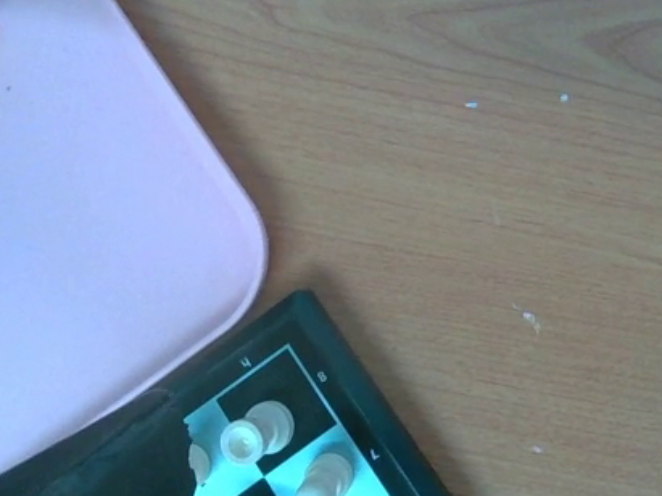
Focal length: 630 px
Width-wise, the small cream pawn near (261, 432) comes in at 1.4 centimetres.
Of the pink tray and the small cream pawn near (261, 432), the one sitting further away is the pink tray.
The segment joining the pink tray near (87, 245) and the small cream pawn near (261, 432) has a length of 11.5 centimetres.
